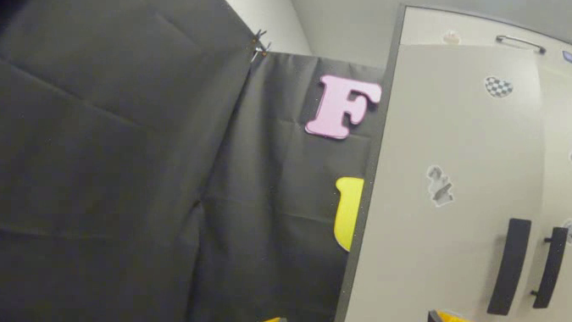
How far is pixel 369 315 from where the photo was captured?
36.6 cm

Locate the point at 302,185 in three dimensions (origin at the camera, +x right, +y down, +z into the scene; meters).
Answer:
(0.072, 0.118, 1.166)

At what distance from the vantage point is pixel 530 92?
11.54 inches

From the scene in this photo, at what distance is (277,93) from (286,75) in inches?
5.16

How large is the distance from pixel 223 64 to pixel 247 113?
0.317 meters

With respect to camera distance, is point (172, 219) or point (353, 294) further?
point (172, 219)

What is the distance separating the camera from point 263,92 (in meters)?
1.366

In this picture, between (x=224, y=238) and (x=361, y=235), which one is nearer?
(x=361, y=235)

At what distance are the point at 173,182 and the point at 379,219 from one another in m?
0.861

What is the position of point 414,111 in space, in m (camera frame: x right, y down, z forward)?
(0.219, -0.103, 0.426)

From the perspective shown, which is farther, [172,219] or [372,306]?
[172,219]

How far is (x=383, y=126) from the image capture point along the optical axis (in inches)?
18.07

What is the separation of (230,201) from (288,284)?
0.473m

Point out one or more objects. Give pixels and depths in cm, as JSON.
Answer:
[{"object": "shoe cabinet", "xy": [478, 230], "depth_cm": 30.3}]

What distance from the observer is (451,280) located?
1.003 ft

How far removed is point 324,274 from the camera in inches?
40.22

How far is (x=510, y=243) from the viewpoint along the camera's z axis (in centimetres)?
22.6

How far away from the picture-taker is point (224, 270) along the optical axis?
3.473 feet
